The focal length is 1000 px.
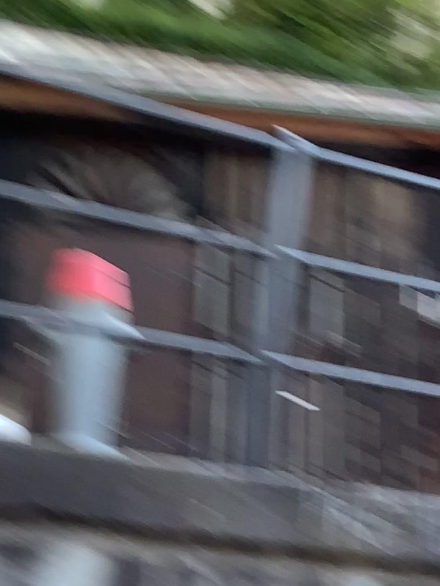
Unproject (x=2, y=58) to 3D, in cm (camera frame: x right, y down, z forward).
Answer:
(-54, -58, 256)

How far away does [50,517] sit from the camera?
222 cm

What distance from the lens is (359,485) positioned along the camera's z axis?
260cm

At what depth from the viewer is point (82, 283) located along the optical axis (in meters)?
3.45

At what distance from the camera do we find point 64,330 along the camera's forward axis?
3.27 meters

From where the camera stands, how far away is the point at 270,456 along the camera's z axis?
2655mm

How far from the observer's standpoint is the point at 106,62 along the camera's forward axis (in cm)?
269

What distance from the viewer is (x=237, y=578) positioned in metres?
2.38

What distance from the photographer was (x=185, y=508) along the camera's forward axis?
7.58 ft

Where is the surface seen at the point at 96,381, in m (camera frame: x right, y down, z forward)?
(-0.42, 0.30, 3.37)

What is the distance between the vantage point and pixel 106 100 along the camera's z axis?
2710mm
